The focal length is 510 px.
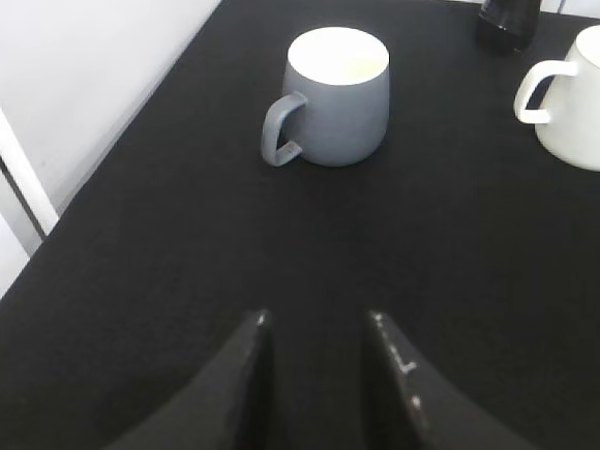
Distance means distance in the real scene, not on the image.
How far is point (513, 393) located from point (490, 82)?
309 millimetres

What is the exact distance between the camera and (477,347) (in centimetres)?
29.9

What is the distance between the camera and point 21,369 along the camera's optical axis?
0.288 metres

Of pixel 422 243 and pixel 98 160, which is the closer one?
pixel 422 243

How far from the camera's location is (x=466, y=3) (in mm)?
586

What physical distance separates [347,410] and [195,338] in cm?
9.6

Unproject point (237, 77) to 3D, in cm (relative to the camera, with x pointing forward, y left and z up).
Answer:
(47.8, 5.9, 14.0)

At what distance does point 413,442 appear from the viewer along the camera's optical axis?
72 mm

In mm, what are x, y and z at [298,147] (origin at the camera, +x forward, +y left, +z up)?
(390, 1, 60)

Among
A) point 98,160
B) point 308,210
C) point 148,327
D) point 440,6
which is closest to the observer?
point 148,327

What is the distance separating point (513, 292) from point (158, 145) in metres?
0.286

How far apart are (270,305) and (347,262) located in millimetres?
60

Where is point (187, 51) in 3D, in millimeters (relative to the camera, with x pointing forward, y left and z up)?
(506, 112, 173)

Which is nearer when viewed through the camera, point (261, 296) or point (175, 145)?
point (261, 296)

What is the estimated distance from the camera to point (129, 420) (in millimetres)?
270

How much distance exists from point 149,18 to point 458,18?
13.04 inches

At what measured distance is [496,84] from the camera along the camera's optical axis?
479 millimetres

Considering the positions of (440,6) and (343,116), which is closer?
(343,116)

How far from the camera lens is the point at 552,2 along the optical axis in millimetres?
590

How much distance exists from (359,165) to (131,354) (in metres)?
0.215

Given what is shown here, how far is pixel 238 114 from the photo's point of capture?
442mm

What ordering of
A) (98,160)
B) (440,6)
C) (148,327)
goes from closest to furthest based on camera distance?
(148,327), (98,160), (440,6)

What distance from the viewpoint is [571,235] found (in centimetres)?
35.6
